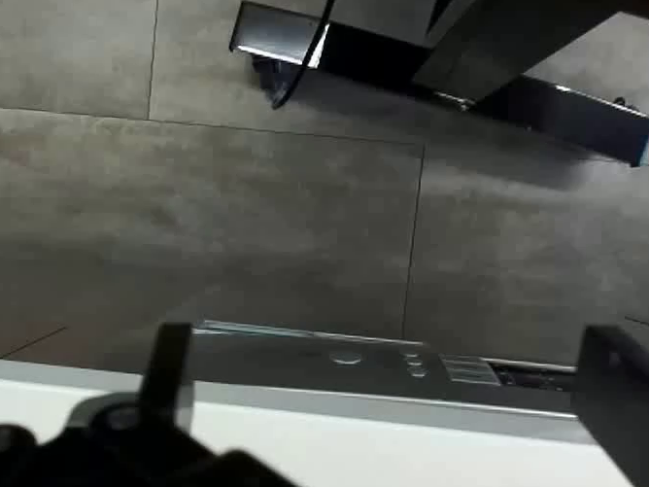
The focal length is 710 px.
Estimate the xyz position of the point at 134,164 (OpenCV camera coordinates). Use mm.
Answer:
(-310, -129, 1146)

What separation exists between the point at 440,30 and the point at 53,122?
24.53 inches

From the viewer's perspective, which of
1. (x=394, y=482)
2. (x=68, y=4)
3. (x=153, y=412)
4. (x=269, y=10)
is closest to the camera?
(x=153, y=412)

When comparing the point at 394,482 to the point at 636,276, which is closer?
the point at 394,482

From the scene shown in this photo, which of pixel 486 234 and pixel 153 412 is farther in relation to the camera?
pixel 486 234

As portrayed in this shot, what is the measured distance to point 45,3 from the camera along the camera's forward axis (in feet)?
3.70

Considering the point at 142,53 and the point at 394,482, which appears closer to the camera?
the point at 394,482

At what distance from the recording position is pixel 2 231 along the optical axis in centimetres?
114.1

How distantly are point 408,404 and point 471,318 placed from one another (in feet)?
2.81

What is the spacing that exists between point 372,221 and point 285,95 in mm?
244

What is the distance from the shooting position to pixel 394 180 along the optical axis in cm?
117.0

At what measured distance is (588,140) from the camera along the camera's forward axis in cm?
113.3

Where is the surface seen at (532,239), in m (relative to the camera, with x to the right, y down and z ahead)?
(0.332, -0.005, 1.194)

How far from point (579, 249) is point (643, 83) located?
0.916 ft

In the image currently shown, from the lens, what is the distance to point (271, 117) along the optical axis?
45.41 inches

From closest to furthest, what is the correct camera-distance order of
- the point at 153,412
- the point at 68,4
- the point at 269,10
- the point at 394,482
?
the point at 153,412 → the point at 394,482 → the point at 269,10 → the point at 68,4

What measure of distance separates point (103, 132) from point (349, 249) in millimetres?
443

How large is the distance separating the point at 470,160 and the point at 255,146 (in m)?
0.34

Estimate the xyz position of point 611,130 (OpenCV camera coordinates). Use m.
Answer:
(0.426, -0.167, 1.134)

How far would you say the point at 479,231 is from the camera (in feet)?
3.89

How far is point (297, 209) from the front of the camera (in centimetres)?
116.2

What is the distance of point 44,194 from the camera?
44.95 inches

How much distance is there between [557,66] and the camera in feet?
3.95
